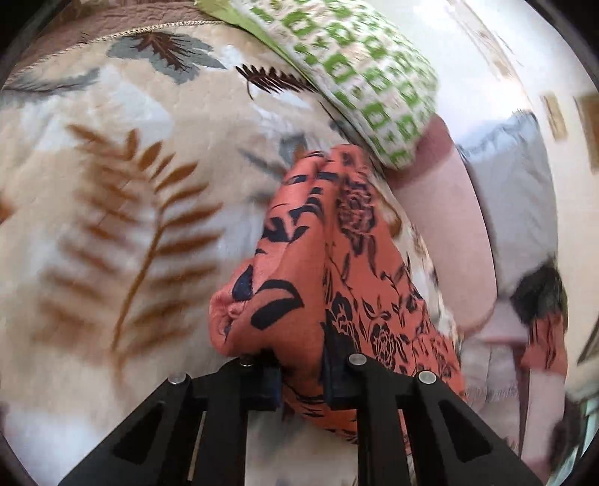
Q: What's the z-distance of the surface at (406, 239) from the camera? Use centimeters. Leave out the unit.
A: 46.4
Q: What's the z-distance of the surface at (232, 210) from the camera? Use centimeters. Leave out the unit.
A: 17.2
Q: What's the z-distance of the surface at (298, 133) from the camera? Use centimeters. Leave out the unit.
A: 27.1
